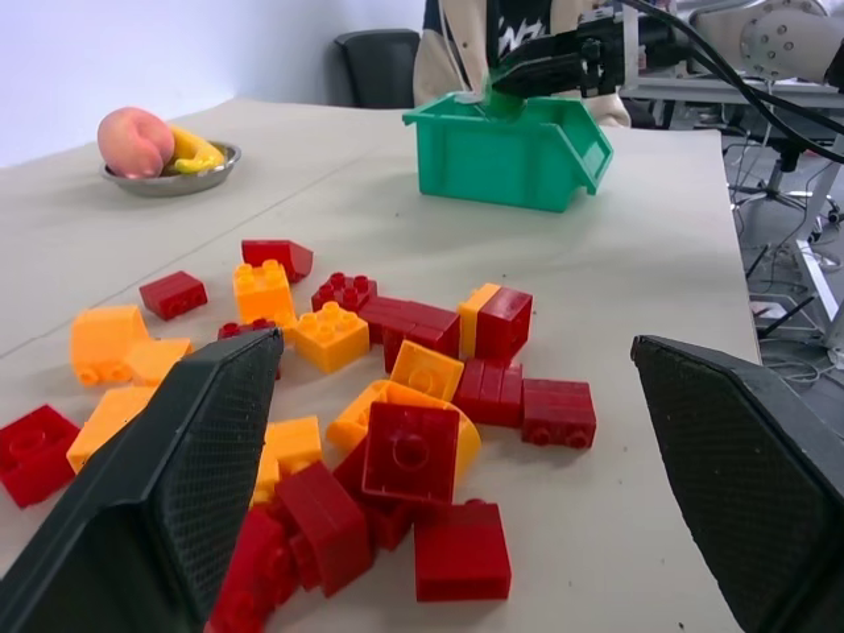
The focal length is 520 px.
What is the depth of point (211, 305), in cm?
35.7
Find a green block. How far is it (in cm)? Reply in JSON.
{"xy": [529, 158], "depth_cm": 46.4}
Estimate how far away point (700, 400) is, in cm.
8.0
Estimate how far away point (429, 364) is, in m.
0.258
